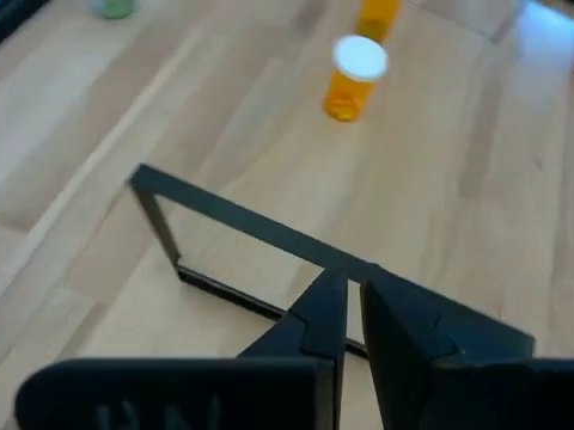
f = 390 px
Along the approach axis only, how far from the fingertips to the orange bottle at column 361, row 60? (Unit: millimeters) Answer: 251 mm.
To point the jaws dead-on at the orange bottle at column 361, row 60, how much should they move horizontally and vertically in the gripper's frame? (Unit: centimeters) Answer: 2.7 cm right; 7.0 cm up.
